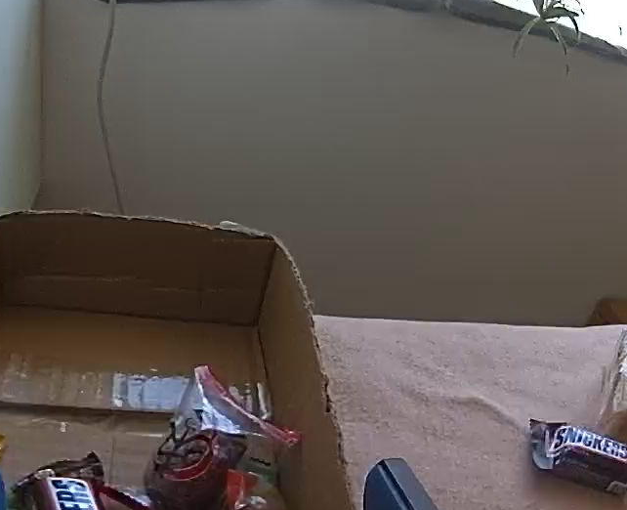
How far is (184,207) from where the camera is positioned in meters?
0.74

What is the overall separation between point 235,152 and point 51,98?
23.1 cm

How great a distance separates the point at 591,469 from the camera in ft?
0.96

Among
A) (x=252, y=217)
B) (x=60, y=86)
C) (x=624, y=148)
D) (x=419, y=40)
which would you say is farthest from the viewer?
(x=624, y=148)

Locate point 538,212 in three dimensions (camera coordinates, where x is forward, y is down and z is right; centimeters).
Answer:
(87.4, -6.9, 34.7)

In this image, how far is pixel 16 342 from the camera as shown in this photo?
0.916ft

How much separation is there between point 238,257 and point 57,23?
0.46 meters

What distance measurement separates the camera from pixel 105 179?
70.2 cm

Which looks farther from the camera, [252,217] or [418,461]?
[252,217]

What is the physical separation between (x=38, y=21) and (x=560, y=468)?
0.63 metres

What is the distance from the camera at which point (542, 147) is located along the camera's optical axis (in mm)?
814

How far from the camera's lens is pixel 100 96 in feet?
2.09

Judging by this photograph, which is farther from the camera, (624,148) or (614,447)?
(624,148)

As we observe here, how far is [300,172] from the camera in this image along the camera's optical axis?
2.463 ft

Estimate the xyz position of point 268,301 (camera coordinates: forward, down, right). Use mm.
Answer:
(321, 25, -24)

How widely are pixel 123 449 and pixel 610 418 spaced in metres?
0.28

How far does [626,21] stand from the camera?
155.3cm

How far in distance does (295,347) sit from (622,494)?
0.704 ft

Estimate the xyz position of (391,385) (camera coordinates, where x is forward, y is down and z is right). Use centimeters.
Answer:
(32.9, 7.1, 4.5)

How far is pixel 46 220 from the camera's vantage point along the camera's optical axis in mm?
288

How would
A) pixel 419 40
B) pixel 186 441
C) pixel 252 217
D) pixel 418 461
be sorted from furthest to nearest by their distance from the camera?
pixel 252 217 → pixel 419 40 → pixel 418 461 → pixel 186 441

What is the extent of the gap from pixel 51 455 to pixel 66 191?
0.53 metres

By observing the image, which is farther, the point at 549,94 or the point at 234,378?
the point at 549,94
